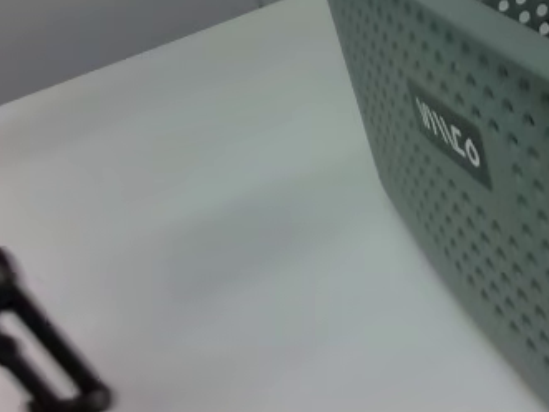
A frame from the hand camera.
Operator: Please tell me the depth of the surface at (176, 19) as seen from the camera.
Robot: 82 cm.
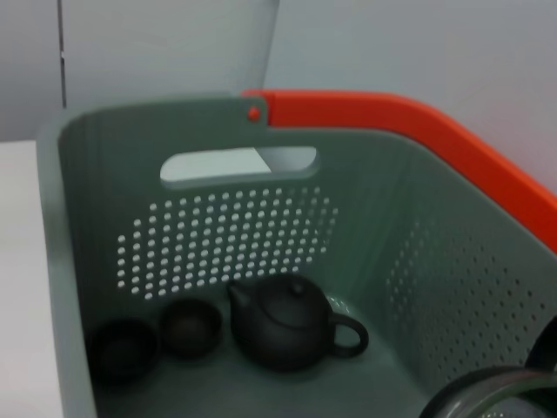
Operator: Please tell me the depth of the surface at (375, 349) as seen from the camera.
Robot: 43 cm.
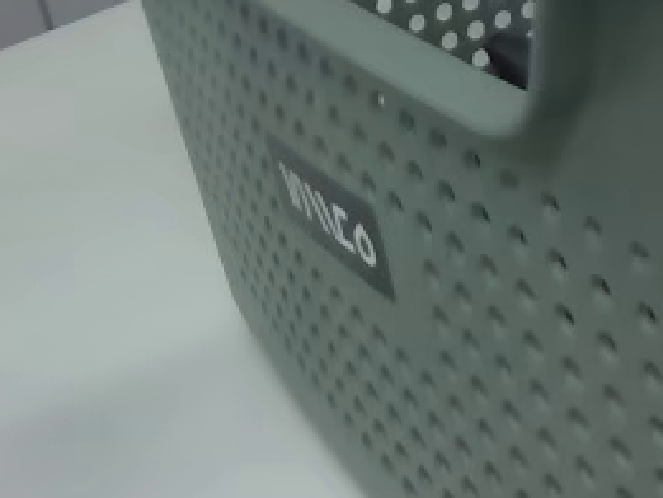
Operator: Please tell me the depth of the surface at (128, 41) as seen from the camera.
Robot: 70 cm.
